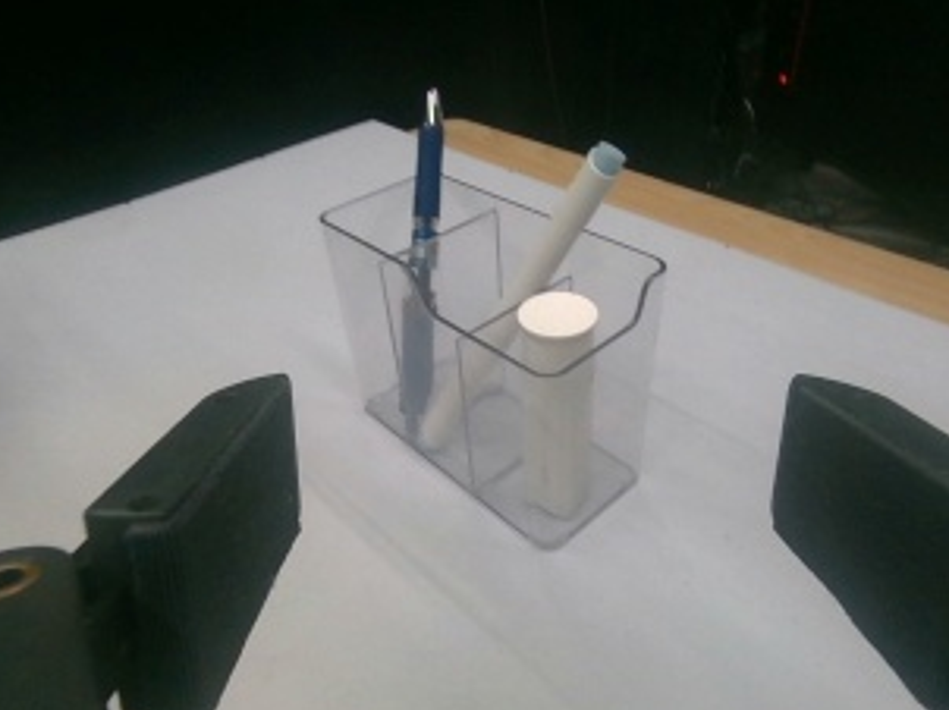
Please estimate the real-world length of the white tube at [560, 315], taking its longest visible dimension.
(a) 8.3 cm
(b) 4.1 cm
(a) 8.3 cm
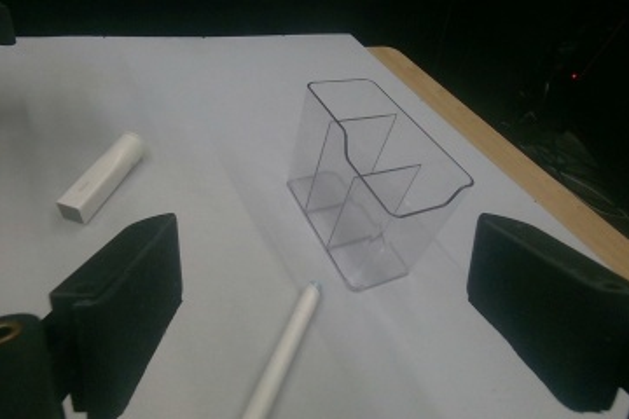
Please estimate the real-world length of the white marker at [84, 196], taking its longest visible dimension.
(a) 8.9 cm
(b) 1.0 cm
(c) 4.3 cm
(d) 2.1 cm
(a) 8.9 cm
